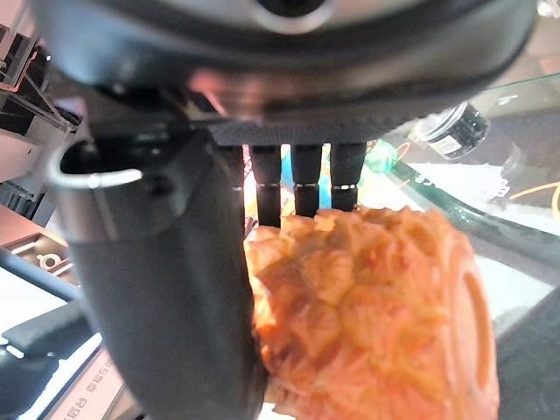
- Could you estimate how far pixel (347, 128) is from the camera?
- Around 6.4cm.
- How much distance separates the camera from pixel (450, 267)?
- Around 8.8cm.
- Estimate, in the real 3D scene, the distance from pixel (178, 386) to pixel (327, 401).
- Around 4.4cm.
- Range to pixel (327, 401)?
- Around 8.0cm.
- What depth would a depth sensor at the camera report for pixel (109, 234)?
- Around 5.1cm.
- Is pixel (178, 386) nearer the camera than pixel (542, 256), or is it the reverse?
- Pixel (178, 386).
